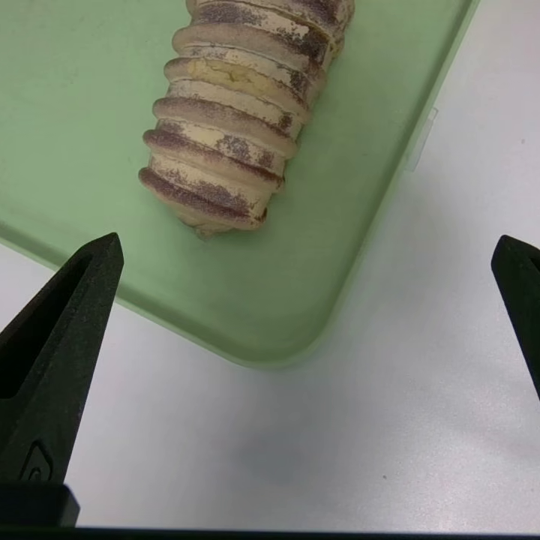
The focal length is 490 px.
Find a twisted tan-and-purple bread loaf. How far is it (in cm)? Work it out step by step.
Position in the image: (257, 47)
Opposite edges: (166, 77), (302, 126)
Apparent size = √((302 − 166)² + (126 − 77)²) = 145 px
True size ≈ 6.1 cm
Depth = focal length × true size / apparent size = 490 × 6.1 / 145 = 20.6 cm
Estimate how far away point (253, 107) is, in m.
0.19
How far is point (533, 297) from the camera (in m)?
0.09
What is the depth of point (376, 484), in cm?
21.0
